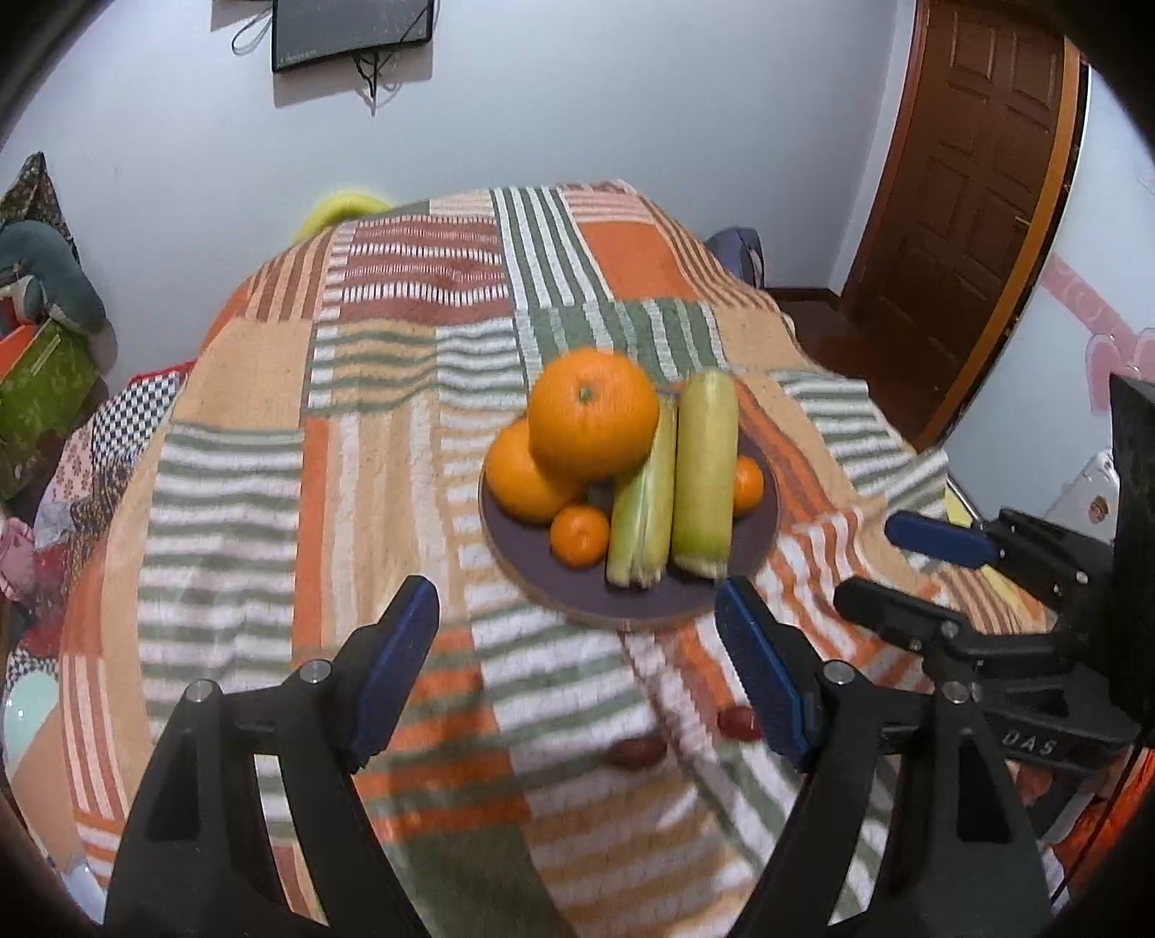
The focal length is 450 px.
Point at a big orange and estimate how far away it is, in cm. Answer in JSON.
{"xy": [593, 412], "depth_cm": 20.6}
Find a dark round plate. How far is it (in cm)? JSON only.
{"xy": [549, 578], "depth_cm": 23.8}
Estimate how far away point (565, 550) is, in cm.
24.0
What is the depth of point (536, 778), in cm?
16.6
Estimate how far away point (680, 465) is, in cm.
24.1
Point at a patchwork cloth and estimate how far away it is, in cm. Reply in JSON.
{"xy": [405, 448], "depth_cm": 29.5}
